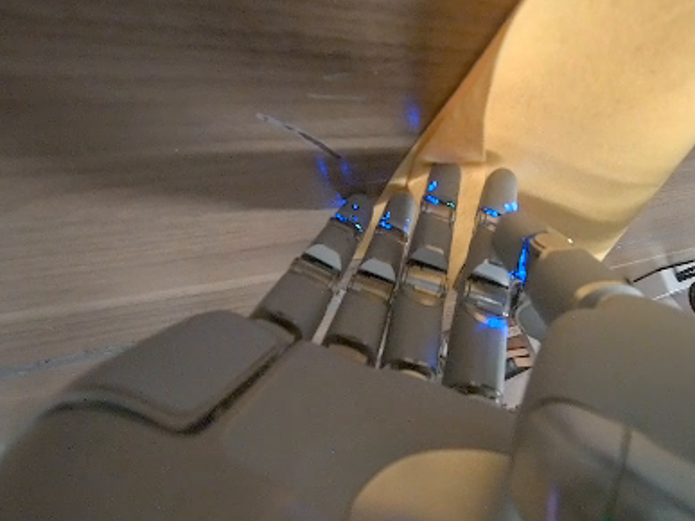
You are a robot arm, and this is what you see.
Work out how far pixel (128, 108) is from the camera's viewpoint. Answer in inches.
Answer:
4.9 in
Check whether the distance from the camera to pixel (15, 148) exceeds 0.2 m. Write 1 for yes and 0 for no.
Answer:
0
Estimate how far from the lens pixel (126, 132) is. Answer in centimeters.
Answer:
13.2 cm
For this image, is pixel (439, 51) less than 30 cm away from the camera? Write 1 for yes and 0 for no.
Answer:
1
